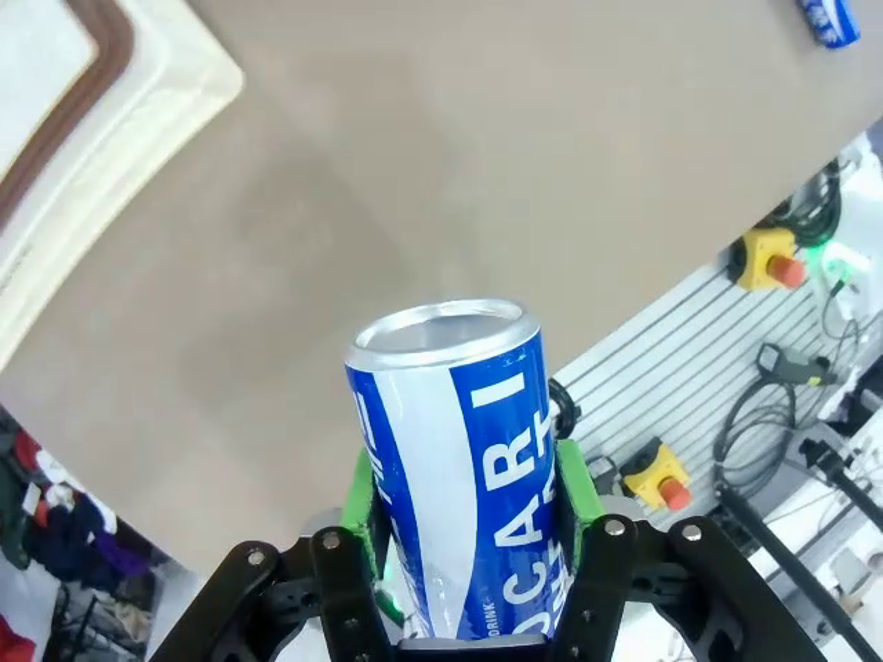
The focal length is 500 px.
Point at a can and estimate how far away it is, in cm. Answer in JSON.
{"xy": [455, 400], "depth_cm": 10.4}
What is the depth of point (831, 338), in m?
0.68
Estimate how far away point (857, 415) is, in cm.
72.2
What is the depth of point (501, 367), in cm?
10.5
